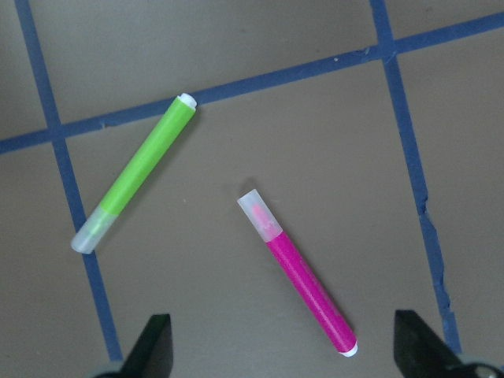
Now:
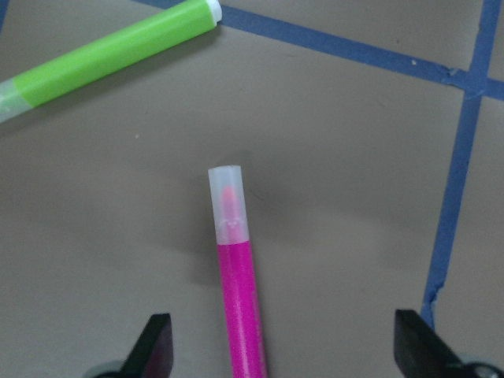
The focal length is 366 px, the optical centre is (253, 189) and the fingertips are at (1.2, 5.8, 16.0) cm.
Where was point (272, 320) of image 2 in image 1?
[323, 271]
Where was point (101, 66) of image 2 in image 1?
[146, 168]
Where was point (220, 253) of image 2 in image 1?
[269, 247]
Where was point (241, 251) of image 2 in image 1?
[281, 239]
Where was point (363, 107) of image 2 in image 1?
[315, 109]
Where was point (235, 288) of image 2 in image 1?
[288, 264]
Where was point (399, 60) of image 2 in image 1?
[325, 63]
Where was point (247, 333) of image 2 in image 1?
[309, 287]
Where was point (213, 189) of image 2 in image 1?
[246, 211]
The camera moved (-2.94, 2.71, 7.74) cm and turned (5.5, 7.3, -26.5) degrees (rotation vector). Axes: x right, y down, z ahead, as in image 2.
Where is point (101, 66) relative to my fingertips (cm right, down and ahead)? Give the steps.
In image 1: (146, 168)
Lens distortion: small
Corrected for the turn = (146, 168) rotated by (-5.5, -7.3, 26.5) degrees = (110, 144)
Shift in y = 144 - 66 = 78 px
Pixels from centre = 144 - 189 = -45 px
Depth = (focal length * move down - pixels from centre * move ahead) / shift = (366 * 2.71 - (-45) * 7.74) / 78 = (991.86 - (-348.3)) / 78 = 1340.16 / 78 = 17.2 cm
Right of the camera = (x - centre x) * depth / focal length = (101 - 253) * 17.2 / 366 = -7.1 cm
Down from the camera = (y - centre y) * depth / focal length = (66 - 189) * 17.2 / 366 = -5.8 cm
Offset = (right, down, depth) - fingertips = (-7.1, -5.8, 17.2) - (1.2, 5.8, 16.0) = (-8.3, -11.6, 1.2) cm
Between the fingers? no
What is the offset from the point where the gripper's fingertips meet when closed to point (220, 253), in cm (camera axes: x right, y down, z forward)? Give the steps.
In image 1: (269, 247)
Lens distortion: small
Corrected for the turn = (269, 247) rotated by (-5.5, -7.3, 26.5) degrees = (187, 273)
Shift in x = 187 - 220 = -33 px
Pixels from centre = 187 - 253 = -66 px
Depth = (focal length * move right - pixels from centre * move ahead) / shift = (366 * (-2.94) - (-66) * 7.74) / (-33) = (-1076.04 - (-510.84)) / (-33) = -565.2 / (-33) = 17.1 cm
Right of the camera = (x - centre x) * depth / focal length = (220 - 253) * 17.1 / 366 = -1.5 cm
Down from the camera = (y - centre y) * depth / focal length = (253 - 189) * 17.1 / 366 = 3.0 cm
Offset = (right, down, depth) - fingertips = (-1.5, 3.0, 17.1) - (1.2, 5.8, 16.0) = (-2.7, -2.8, 1.1) cm
Between the fingers? no
